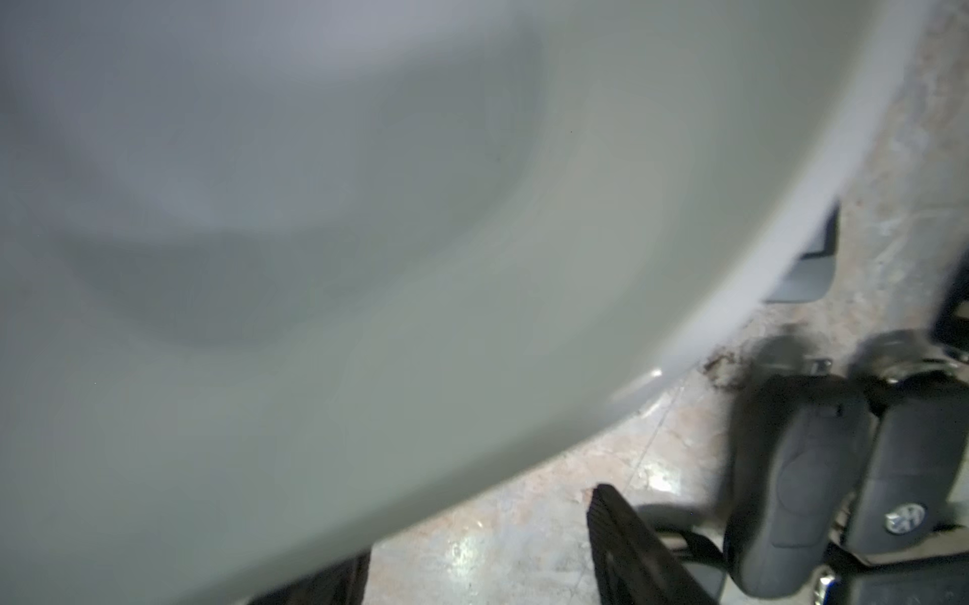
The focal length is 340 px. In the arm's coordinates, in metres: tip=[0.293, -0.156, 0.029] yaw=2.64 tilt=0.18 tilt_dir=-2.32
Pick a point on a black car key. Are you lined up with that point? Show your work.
Black car key: pixel (805, 421)
Where the gripper would land: (476, 444)
Error right in the image ≈ 0.096 m
Error up in the image ≈ 0.016 m
Image right, in the arm's axes = (cos(yaw), sin(yaw)) = (cos(2.64), sin(2.64)) = (-0.877, 0.481)
Image up, in the arm's axes = (-sin(yaw), cos(yaw)) = (-0.481, -0.877)
Move = error right × image right + error up × image up = 0.096 × (-0.877, 0.481) + 0.016 × (-0.481, -0.877) = (-0.092, 0.032) m
New position = tip + move = (0.293, -0.156) + (-0.092, 0.032) = (0.201, -0.124) m
Length of the move = √((-0.092)² + 0.032²) = 0.097 m
Lined up (within 0.02 m)? 0.097 ≥ 0.02, so no
